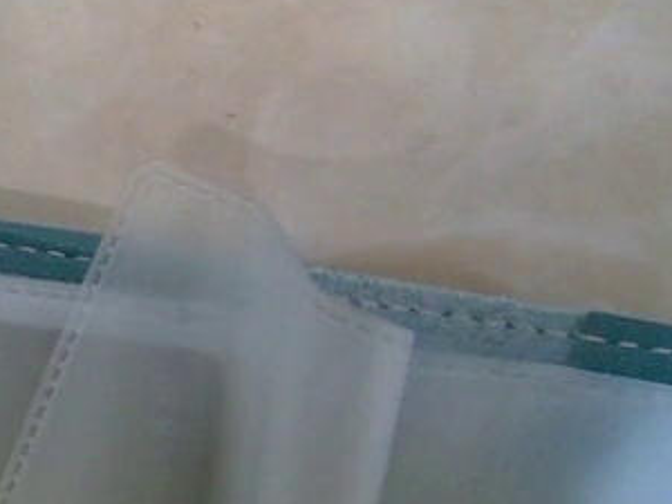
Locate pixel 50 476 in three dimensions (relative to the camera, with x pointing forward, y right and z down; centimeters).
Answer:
(8.3, -2.8, 2.2)

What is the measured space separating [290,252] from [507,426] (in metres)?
0.028

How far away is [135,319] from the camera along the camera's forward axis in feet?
0.275

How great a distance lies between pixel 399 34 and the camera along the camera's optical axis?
9.2cm

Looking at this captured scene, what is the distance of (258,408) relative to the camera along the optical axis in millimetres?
81

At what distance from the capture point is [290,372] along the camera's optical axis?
0.080m

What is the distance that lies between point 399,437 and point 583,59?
41 mm

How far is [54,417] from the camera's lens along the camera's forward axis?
0.084 m

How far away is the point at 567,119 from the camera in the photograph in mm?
90

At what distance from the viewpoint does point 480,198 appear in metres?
0.091

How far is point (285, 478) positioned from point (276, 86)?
4.0 centimetres

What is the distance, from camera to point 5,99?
96 millimetres

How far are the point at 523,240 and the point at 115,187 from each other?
1.68 inches

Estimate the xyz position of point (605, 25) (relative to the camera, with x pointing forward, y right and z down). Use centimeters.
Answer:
(9.0, 2.6, -2.1)

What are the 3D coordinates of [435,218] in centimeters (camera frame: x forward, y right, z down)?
(9.1, 1.0, -0.3)

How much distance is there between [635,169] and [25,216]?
0.207ft

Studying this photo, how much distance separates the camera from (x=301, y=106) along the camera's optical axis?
93mm
